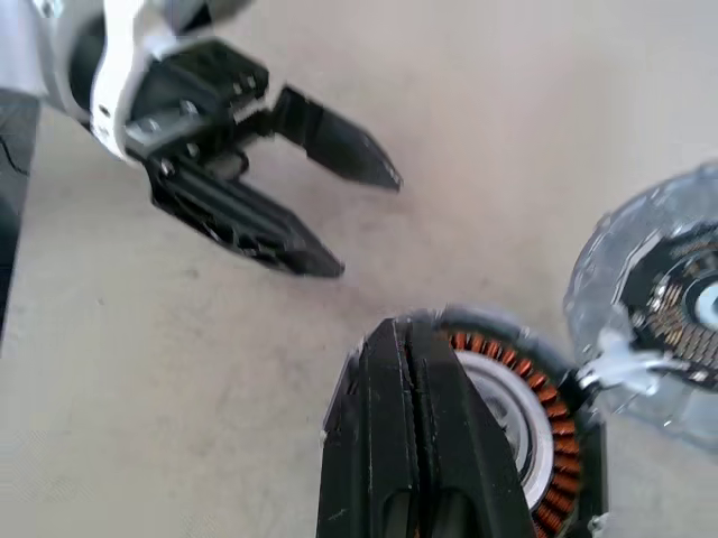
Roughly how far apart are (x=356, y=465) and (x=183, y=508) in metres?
0.126

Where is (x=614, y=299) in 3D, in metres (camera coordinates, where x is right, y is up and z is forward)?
(0.080, -0.010, 0.134)

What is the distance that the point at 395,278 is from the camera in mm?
213

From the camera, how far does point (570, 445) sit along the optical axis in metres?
0.127

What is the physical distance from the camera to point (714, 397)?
0.117 meters

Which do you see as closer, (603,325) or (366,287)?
(603,325)

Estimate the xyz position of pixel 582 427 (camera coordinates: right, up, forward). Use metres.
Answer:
(0.068, -0.047, 0.129)

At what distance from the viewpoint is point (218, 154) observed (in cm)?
18.6

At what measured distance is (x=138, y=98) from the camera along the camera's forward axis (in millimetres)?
172

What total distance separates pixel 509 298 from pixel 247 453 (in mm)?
130

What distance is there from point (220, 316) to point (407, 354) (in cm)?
14.1

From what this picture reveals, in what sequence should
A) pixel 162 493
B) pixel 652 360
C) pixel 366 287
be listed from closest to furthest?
pixel 652 360 → pixel 162 493 → pixel 366 287

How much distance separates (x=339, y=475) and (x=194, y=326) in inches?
6.16

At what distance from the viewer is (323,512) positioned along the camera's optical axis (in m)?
0.059

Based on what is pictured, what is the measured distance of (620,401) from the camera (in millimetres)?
128

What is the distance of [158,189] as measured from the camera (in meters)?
0.173

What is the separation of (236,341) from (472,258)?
0.390ft

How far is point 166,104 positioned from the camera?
172mm

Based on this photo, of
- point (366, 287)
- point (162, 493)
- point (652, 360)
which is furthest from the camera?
point (366, 287)

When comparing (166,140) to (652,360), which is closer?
(652,360)

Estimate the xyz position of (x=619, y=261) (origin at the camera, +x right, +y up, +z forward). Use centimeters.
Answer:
(8.3, 0.2, 13.6)

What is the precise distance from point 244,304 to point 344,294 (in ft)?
0.156
